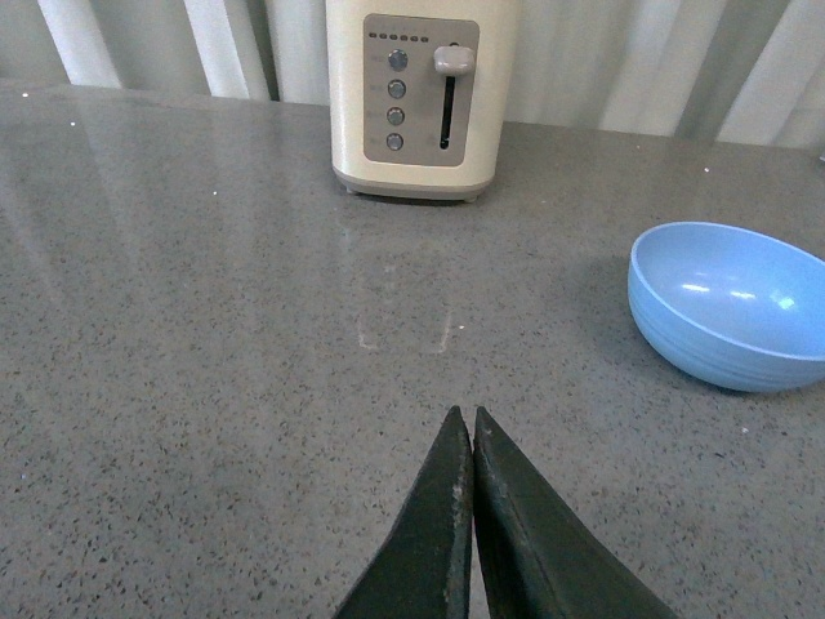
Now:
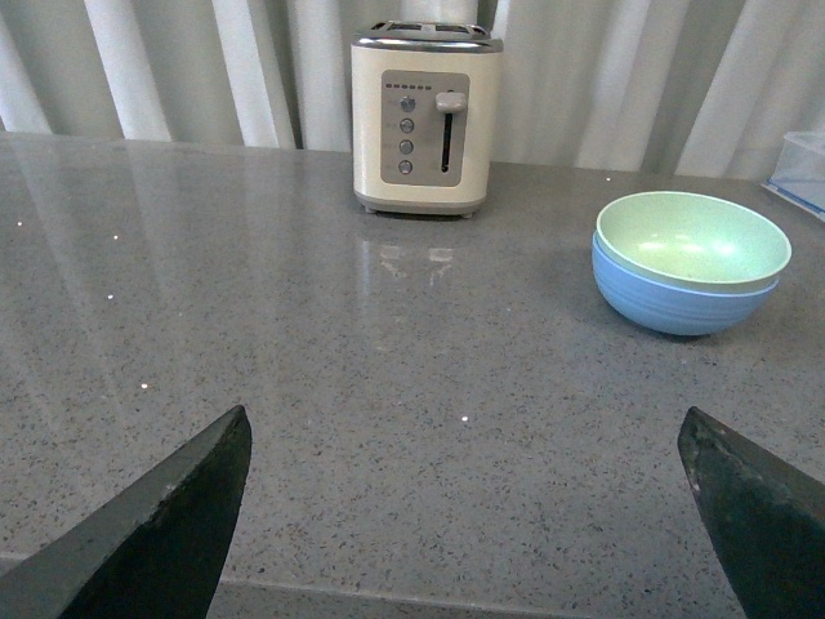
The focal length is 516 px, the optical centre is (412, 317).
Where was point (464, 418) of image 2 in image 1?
hidden
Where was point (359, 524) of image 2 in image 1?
out of view
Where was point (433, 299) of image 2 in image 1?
[425, 326]
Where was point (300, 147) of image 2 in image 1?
[276, 98]
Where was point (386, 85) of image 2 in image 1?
[369, 35]
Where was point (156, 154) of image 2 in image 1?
[100, 105]
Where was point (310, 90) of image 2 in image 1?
[284, 30]
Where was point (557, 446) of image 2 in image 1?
hidden
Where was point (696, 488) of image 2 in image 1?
on the gripper
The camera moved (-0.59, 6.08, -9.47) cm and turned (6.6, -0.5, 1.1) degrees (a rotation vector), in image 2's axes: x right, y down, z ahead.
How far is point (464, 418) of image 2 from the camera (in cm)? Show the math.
Same point in image 1: hidden, so can't triangulate
Depth ≈ 31.4 cm
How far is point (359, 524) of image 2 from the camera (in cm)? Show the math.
Same point in image 1: out of view, so can't triangulate
Depth ≈ 24.6 cm
